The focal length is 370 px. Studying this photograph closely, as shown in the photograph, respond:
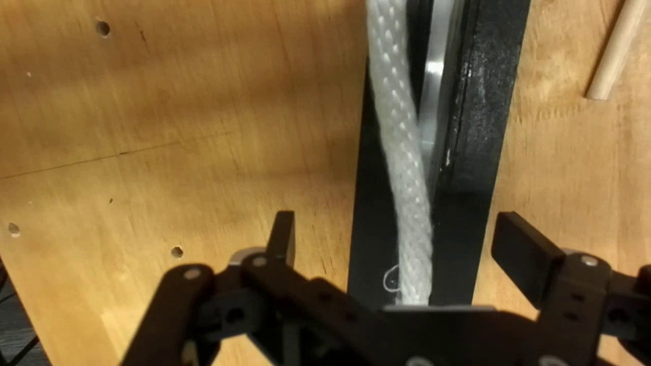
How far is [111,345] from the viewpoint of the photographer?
1.029ft

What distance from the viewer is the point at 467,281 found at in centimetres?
19.5

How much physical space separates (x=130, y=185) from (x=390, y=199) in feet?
0.629

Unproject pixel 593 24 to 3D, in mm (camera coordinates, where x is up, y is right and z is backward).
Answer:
(88, 145, -205)

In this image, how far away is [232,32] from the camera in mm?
230

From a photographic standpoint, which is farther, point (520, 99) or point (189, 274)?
point (520, 99)

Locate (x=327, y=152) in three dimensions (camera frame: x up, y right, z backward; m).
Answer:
(0.022, 0.000, -0.245)

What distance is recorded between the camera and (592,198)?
23.2cm

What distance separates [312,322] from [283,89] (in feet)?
0.588

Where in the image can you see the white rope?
[398, 127]

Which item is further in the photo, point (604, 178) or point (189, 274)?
point (604, 178)

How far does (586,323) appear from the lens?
3.25 inches

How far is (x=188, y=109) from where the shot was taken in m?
0.248

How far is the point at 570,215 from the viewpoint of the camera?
237 millimetres

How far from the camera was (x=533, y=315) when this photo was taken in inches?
10.24

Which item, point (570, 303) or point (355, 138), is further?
point (355, 138)

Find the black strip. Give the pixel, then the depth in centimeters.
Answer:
(478, 127), 17.2 centimeters

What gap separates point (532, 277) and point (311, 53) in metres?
0.170

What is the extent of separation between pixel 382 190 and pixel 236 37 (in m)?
0.134
